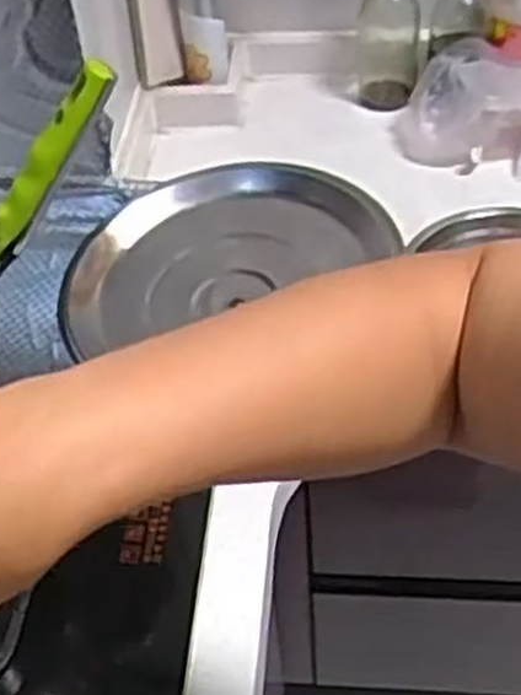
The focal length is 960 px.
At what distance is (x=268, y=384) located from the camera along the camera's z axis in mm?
386

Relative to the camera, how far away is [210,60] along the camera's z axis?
5.022ft

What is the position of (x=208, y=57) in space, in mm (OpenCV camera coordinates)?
(-77, -422, 1519)

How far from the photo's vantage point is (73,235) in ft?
4.408

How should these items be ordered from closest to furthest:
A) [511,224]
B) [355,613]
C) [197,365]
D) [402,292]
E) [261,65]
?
[197,365]
[402,292]
[511,224]
[355,613]
[261,65]

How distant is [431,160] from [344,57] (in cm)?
29.5

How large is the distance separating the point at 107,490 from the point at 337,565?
1.061 meters

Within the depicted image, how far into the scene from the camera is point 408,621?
55.12 inches

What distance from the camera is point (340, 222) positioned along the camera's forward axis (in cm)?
115.0

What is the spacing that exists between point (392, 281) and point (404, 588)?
39.05 inches

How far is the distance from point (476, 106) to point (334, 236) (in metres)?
0.292

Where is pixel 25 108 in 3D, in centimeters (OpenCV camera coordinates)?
(-30.1, -29.8, 130.3)

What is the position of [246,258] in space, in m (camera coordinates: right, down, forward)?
(-0.016, -0.102, 1.177)

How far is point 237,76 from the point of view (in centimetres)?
164.9

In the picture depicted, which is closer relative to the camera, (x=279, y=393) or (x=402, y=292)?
(x=279, y=393)

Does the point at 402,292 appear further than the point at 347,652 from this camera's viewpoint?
No

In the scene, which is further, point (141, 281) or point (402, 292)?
point (141, 281)

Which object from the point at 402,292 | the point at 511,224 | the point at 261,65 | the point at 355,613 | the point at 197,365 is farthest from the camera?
the point at 261,65

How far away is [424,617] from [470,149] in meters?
0.661

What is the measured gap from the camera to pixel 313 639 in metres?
1.462

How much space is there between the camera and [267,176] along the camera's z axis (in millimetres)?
1236

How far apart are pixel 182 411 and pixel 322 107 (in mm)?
1217

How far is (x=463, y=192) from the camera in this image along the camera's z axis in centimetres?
133.9
